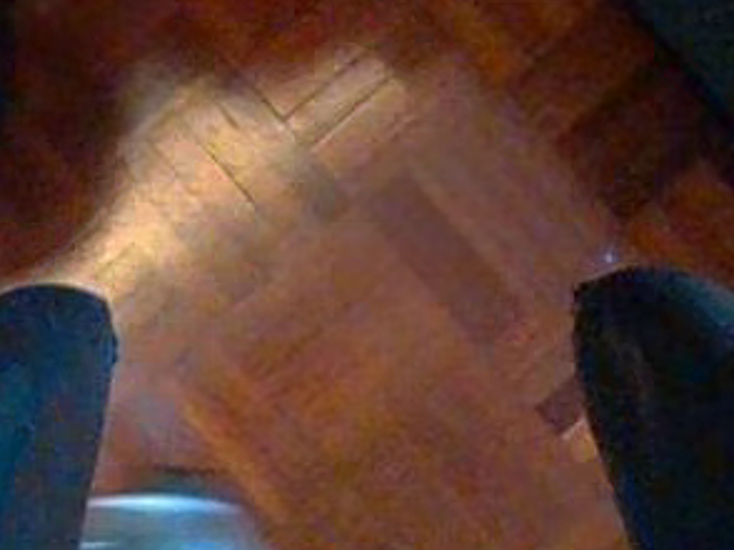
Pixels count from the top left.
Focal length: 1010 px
**Question:** What distance separates the spot at pixel (205, 418) from the camera?
**Answer:** Maybe 649 millimeters.

**Question:** depth from camera for the spot at pixel (8, 406)
**Answer:** Depth: 71 millimeters.

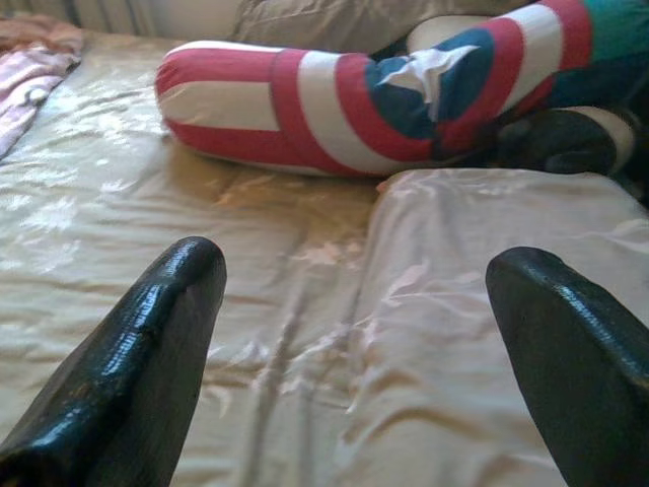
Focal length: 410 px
**Question:** What distance separates the bolster at (335, 96) from the camera?
**Answer:** Maybe 636 millimeters.

**Question:** depth from camera for the spot at pixel (248, 394)
**Answer:** Depth: 429 millimeters.

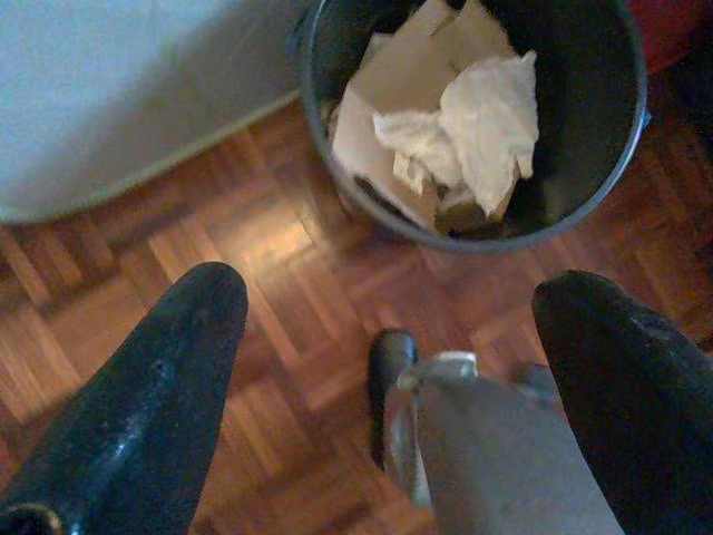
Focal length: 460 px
**Question:** What distance separates the parquet floor at (277, 280) from the camera?
**Answer:** Maybe 636 millimeters.

**Question:** depth from camera for the spot at pixel (556, 114)
**Answer:** Depth: 450 millimeters.

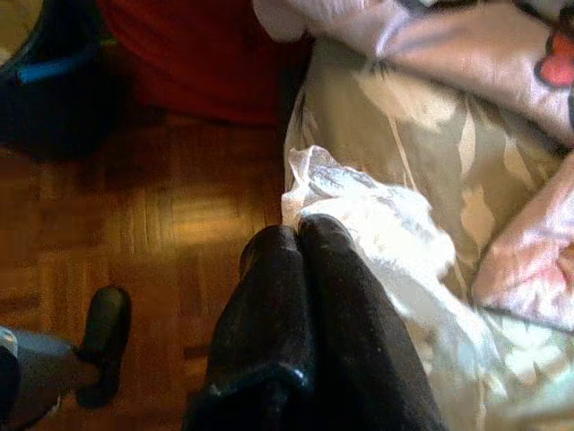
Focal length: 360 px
**Question:** What distance separates the crumpled white plastic wrapper at (377, 225) from the camera?
**Answer:** Maybe 131 millimeters.

**Question:** depth from camera for the spot at pixel (195, 259)
**Answer:** Depth: 674 millimeters.

